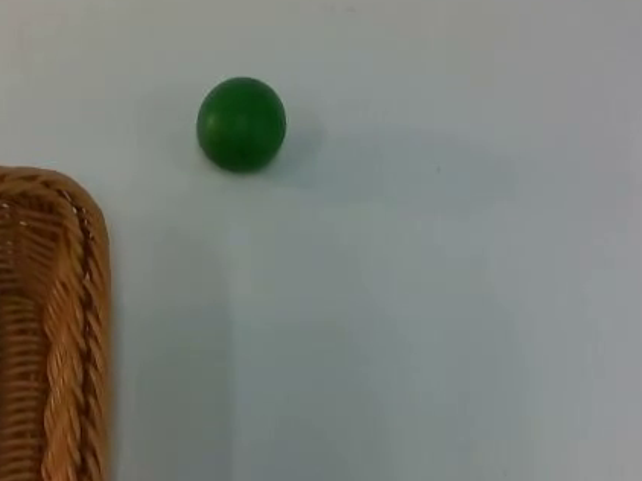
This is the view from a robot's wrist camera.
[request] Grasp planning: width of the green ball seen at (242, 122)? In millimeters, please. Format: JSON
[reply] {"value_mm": 42}
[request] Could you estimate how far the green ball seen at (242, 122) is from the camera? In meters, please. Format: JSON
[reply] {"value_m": 0.431}
